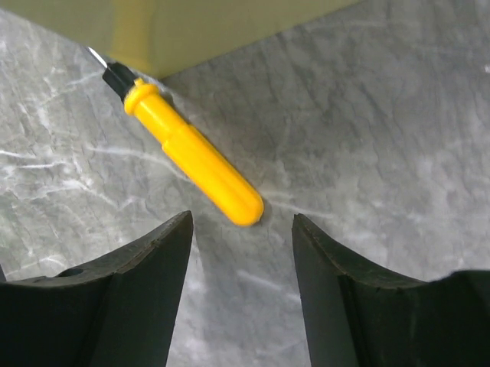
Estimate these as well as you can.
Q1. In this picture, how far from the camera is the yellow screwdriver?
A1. The yellow screwdriver sits about 139 mm away.

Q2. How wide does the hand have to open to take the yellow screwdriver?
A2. About 19 mm.

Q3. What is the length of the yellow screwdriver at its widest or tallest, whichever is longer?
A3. Around 102 mm, longest side.

